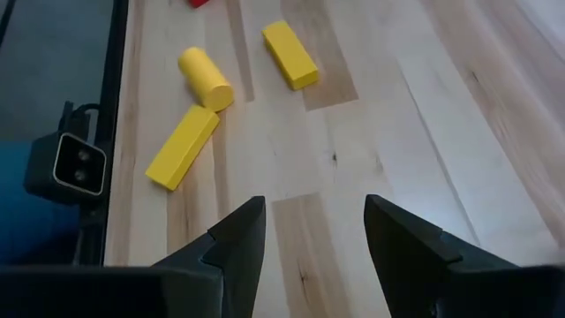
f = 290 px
Find the displacement vector from the gripper fingertips to the yellow cylinder, in meters, with components along the camera axes, x right, y down, z forward.
(-0.075, -0.081, 0.135)

